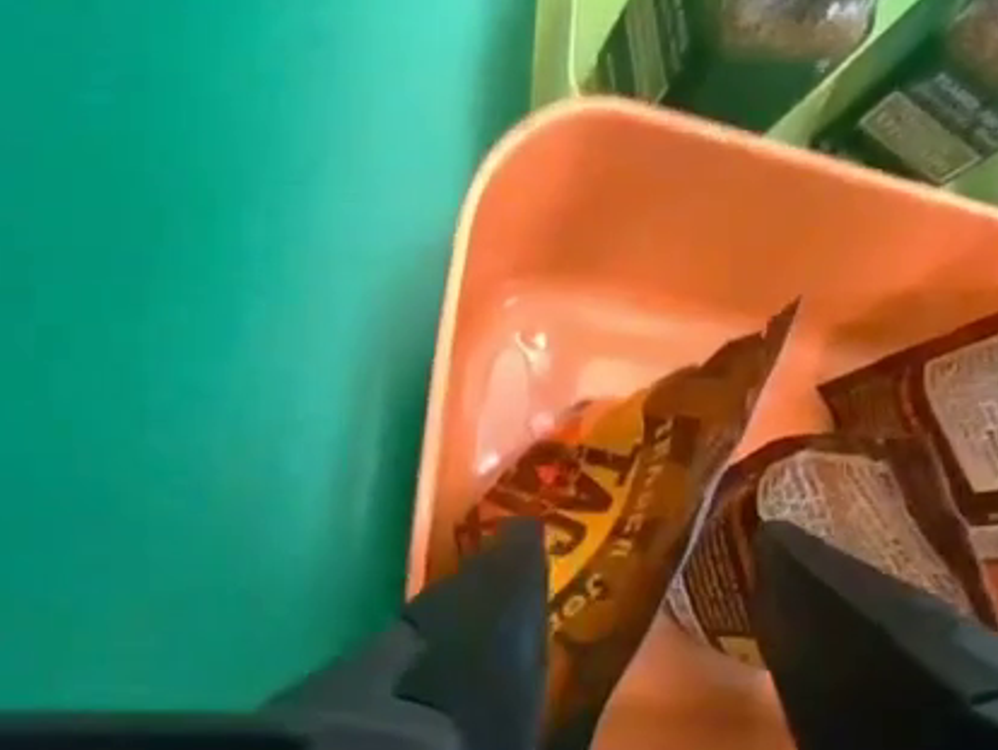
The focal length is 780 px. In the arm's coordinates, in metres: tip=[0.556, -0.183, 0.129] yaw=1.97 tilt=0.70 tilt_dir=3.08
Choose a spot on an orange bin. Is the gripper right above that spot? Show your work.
Orange bin: at (529, 293)
Going straight down, the gripper lands at: (466, 581)
Gap right in the picture ≈ 0.011 m
Gap up in the picture ≈ 0.083 m
Picture right, in the arm's axes = (cos(yaw), sin(yaw)) = (cos(1.97), sin(1.97)) = (-0.389, 0.921)
Picture up, in the arm's axes = (-sin(yaw), cos(yaw)) = (-0.921, -0.389)
Move = gap right × picture right + gap up × picture up = 0.011 × (-0.389, 0.921) + 0.083 × (-0.921, -0.389) = (-0.081, -0.022) m
Target = tip + move = (0.556, -0.183) + (-0.081, -0.022) = (0.475, -0.205) m
Distance to move = √((-0.081)² + (-0.022)²) = 0.084 m
Lined up (within 0.02 m)? 0.084 ≥ 0.02, so no
